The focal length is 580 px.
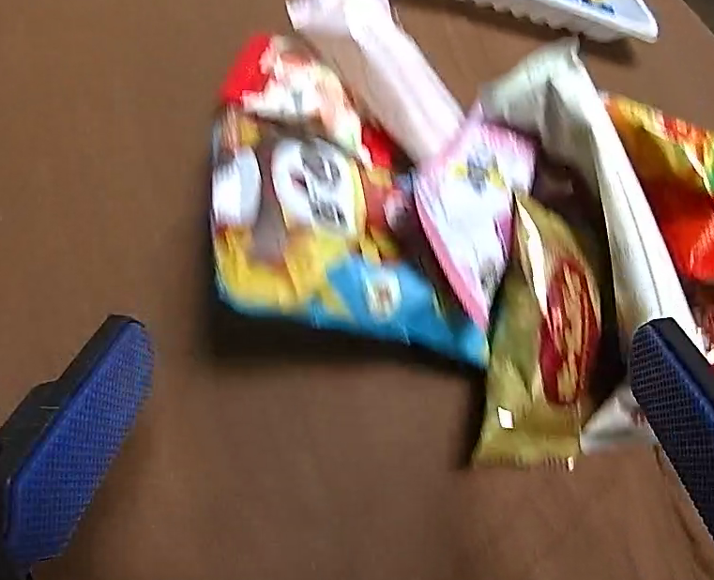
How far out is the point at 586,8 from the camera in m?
0.347

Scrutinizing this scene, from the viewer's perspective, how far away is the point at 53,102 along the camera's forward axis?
210mm

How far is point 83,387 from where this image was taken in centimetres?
9.0

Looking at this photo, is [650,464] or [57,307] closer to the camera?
[57,307]

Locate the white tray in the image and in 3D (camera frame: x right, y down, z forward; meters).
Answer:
(596, 12), at (0.170, -0.189, 0.349)

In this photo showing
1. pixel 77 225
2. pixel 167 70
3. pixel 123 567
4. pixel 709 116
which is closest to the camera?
pixel 123 567

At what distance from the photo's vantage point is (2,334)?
0.536 feet

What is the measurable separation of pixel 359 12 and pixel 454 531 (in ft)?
0.759

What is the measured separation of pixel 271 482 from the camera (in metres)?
0.179

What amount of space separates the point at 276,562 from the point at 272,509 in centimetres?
1.8

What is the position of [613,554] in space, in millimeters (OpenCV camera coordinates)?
(104, 119, 214)

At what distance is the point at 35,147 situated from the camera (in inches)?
7.76

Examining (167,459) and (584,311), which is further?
(584,311)

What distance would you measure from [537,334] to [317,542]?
4.24 inches

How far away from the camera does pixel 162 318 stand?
0.629ft

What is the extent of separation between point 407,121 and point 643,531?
0.708 feet

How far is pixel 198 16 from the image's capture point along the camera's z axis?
0.259 meters

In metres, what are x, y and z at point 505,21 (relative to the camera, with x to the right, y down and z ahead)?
(0.104, -0.184, 0.363)
